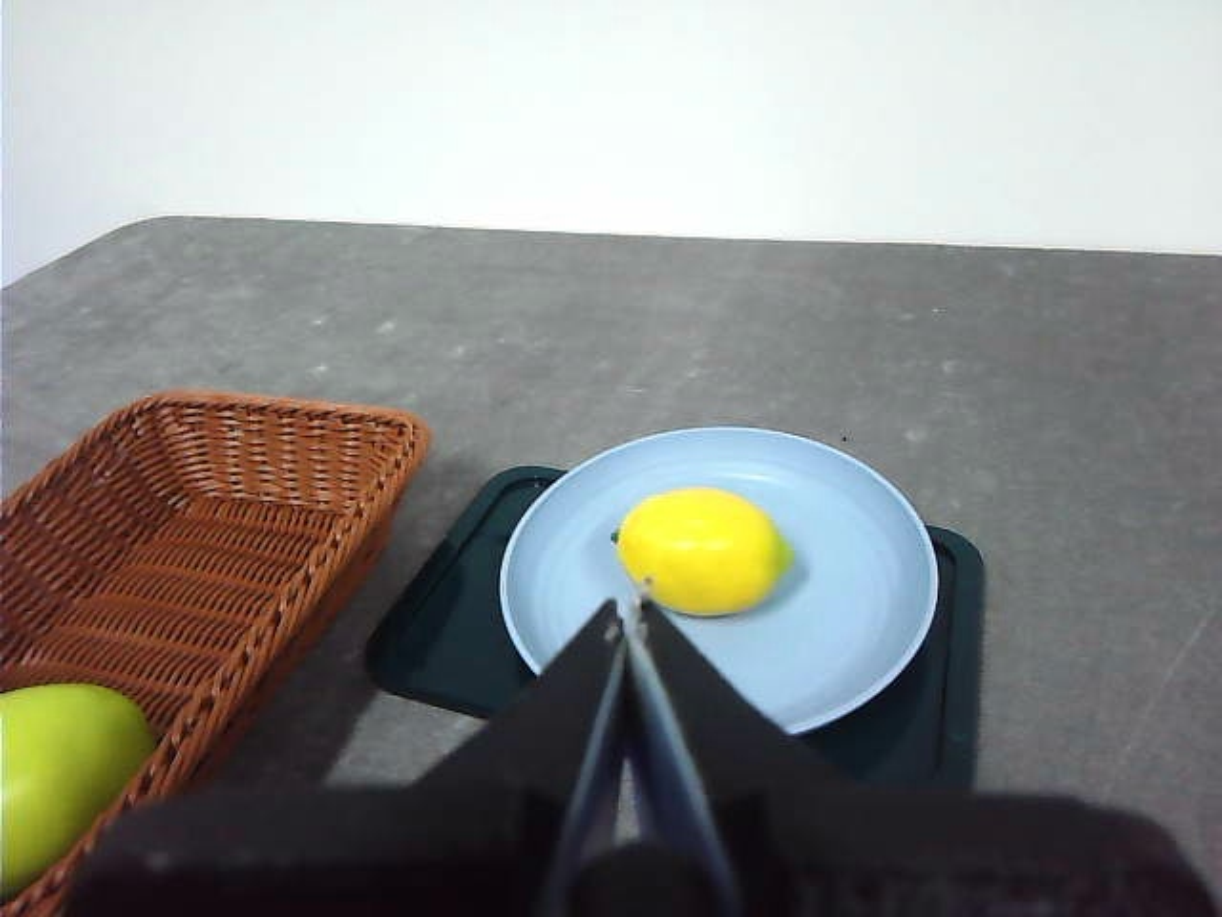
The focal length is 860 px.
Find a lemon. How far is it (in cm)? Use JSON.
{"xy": [711, 553], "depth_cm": 36.7}
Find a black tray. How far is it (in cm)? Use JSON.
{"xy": [440, 650], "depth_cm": 39.9}
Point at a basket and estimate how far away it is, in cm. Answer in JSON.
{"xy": [180, 554], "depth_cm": 46.5}
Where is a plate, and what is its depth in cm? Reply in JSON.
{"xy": [842, 625], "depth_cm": 38.2}
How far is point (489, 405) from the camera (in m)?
0.576
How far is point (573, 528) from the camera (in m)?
0.442
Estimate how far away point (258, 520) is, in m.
0.484
